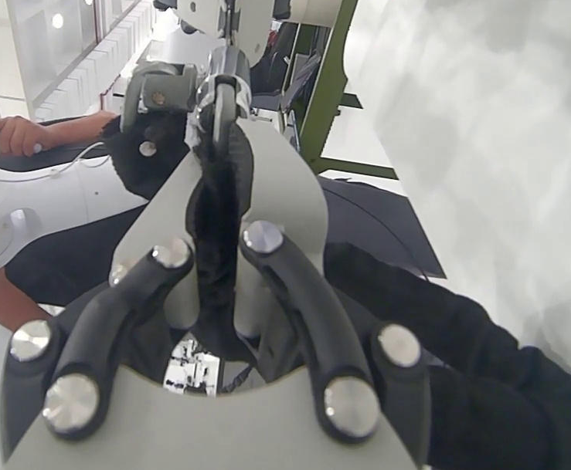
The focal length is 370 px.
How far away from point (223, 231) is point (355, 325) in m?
0.046

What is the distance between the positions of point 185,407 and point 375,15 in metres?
0.469

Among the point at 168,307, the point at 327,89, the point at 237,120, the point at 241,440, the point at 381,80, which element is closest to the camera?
the point at 241,440

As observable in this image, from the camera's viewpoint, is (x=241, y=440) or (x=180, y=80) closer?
(x=241, y=440)

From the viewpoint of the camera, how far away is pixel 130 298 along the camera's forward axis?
7.4 centimetres

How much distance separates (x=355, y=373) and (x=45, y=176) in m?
0.460

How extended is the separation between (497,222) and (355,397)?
0.208m

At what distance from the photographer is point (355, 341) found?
0.076 metres

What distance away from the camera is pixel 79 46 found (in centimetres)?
543.9

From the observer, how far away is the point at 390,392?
0.075 meters

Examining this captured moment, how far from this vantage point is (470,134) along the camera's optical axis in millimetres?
262

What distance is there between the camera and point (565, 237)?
0.643 ft

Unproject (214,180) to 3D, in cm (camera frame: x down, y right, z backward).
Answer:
(-1.6, -2.0, -10.8)

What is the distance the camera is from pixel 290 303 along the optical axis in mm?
78

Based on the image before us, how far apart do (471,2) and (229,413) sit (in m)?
0.309

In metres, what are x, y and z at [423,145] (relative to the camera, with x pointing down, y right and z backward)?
(-0.073, 0.112, -0.316)

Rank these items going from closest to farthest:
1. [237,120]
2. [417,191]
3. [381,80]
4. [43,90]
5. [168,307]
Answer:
[168,307] → [237,120] → [417,191] → [381,80] → [43,90]

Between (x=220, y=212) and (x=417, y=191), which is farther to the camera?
(x=417, y=191)

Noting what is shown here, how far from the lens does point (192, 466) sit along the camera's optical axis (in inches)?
2.26

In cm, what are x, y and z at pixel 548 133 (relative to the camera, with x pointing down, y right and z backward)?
(-5.2, 13.6, -20.4)

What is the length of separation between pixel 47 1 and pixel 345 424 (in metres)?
6.572

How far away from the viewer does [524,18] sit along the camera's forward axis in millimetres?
216
